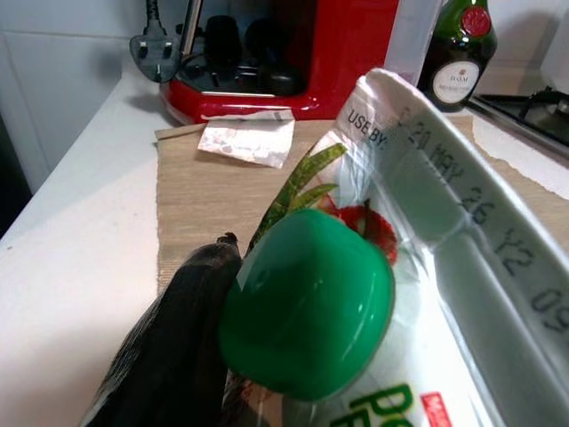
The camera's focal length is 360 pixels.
Input: Relative position in the image: is the small white paper packet seen at (x=247, y=140) right or left of the carton seen at (x=418, y=266)?
Output: left
Input: in this photo, which way does the green screw cap seen at (x=306, y=316) have to slide to end up at the carton seen at (x=418, y=266): right or left?
Output: right
Input: In the image, is the green screw cap seen at (x=306, y=316) down or up with respect to the small white paper packet seen at (x=247, y=140)?
Output: down
Input: Is the green screw cap seen at (x=306, y=316) too wide for a parallel gripper with a 40 millimetres stroke? (yes/no)
Output: no
Input: With respect to the image's vertical axis, is the small white paper packet seen at (x=247, y=140) displaced down or up from the carton seen at (x=418, y=266)?
Output: up
Input: Which way does the small white paper packet seen at (x=247, y=140) need to move relative to the camera to reach the green screw cap seen at (x=306, y=316), farther or closer?
Output: closer
